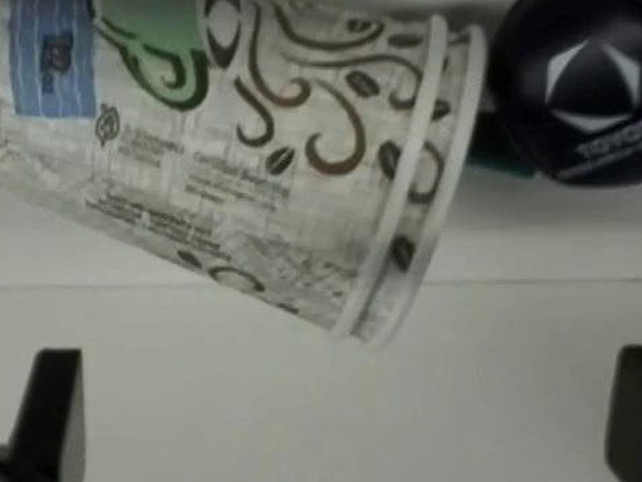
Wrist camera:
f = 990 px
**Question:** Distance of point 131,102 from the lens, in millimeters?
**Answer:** It's about 237 mm away.

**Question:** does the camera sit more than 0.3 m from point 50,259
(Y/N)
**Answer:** Y.

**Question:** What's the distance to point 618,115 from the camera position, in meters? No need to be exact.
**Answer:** Looks like 0.23 m.

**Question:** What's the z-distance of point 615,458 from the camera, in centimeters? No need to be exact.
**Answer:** It's 17 cm away.

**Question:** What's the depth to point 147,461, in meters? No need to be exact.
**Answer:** Roughly 0.38 m.

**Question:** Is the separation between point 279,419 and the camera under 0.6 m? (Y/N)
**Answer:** Y.

